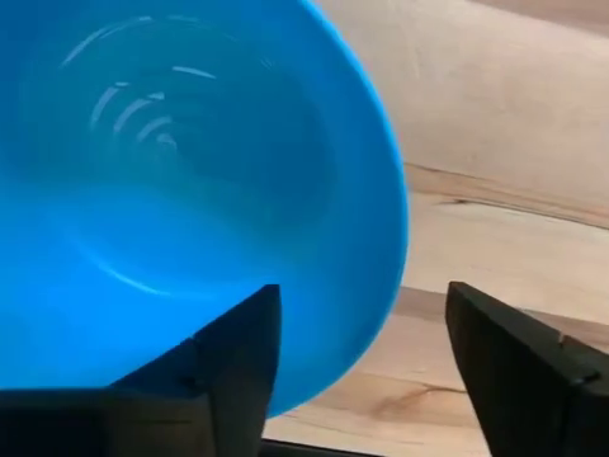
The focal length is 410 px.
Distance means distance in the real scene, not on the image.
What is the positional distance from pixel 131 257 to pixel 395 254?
8.7cm

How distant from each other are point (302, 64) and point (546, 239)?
101 mm

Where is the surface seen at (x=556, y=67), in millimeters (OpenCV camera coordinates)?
(71, -45, 113)

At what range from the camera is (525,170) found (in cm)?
12.8

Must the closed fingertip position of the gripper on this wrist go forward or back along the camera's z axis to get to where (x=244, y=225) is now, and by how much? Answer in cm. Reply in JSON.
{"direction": "forward", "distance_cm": 2.7}

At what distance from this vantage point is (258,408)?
3.29 inches

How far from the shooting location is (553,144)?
0.403ft

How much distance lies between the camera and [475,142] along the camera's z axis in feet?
0.411

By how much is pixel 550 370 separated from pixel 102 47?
0.417 feet

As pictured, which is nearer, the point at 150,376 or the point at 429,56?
the point at 150,376

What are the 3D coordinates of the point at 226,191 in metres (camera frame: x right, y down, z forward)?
(-0.024, -0.012, 0.132)

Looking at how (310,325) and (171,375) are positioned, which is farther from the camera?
(310,325)

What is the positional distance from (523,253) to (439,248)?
30 mm

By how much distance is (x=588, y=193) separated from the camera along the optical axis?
13.0 cm

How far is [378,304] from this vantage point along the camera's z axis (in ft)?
0.311

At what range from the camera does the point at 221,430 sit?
6.4 cm

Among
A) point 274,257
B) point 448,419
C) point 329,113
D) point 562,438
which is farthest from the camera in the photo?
point 448,419

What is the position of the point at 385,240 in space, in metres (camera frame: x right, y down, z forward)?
(0.019, 0.003, 0.094)

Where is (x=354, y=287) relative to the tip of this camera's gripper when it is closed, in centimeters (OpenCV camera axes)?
(-0.3, -0.4, -0.1)

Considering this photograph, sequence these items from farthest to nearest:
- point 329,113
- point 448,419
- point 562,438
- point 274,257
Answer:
1. point 448,419
2. point 274,257
3. point 329,113
4. point 562,438

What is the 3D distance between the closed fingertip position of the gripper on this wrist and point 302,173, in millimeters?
43

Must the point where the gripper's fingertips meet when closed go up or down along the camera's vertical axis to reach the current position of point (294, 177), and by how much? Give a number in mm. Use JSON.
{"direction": "up", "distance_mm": 35}

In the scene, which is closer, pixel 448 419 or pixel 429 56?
pixel 429 56

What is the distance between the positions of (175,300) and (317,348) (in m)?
0.053

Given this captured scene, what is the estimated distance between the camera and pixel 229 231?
0.136m

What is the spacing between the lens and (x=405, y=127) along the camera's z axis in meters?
0.125

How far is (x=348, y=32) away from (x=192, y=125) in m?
0.051
